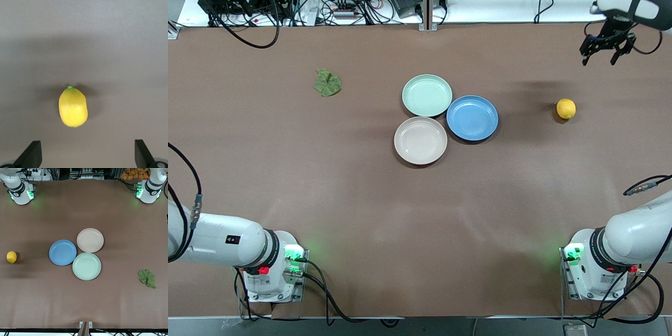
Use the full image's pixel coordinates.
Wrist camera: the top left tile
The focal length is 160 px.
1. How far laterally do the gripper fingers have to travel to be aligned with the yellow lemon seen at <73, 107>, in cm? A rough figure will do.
Probably 4 centimetres left.
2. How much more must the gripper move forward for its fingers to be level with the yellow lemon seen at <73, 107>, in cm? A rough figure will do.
15 centimetres.
